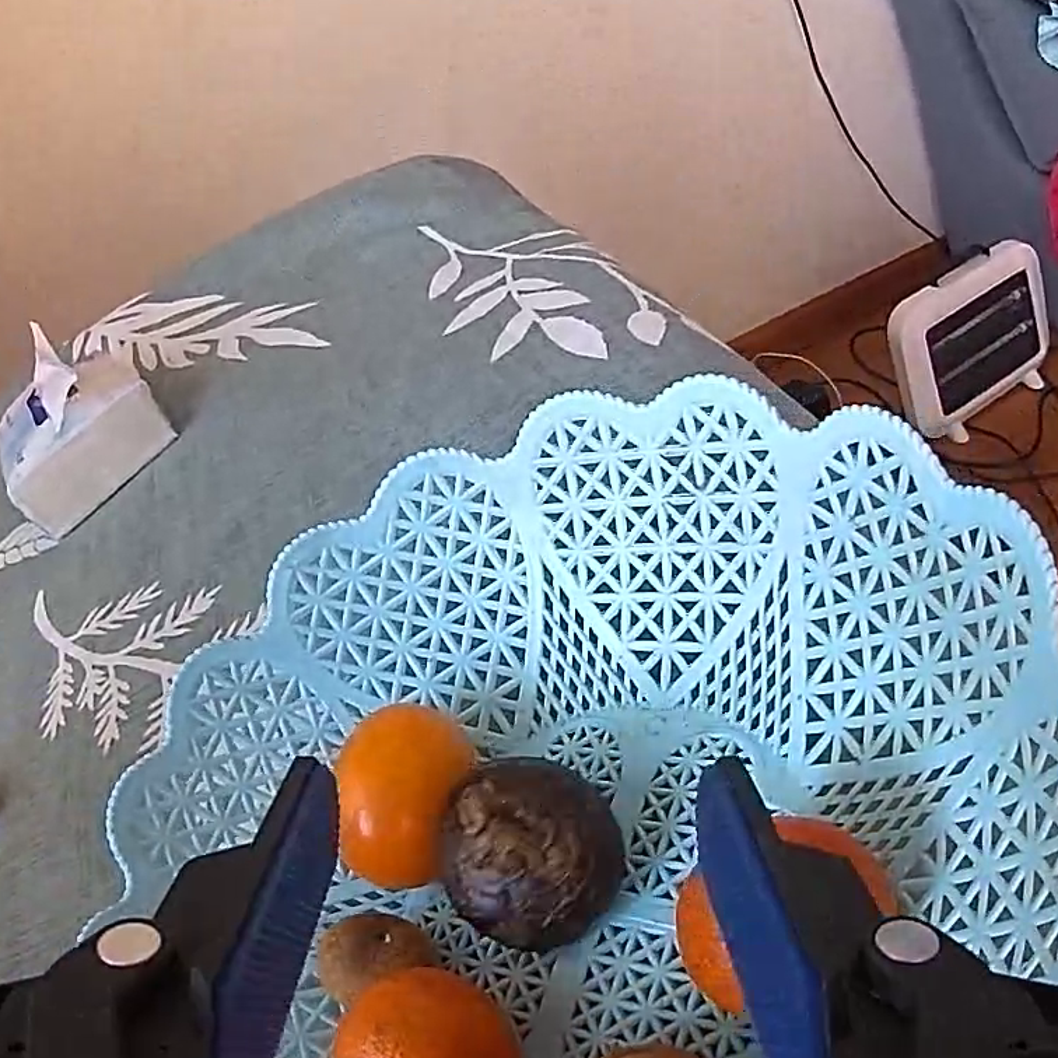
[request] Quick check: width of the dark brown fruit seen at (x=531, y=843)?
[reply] 38 millimetres
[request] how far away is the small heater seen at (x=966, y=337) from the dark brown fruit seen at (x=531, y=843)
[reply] 1216 millimetres
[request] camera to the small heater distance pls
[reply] 1109 millimetres
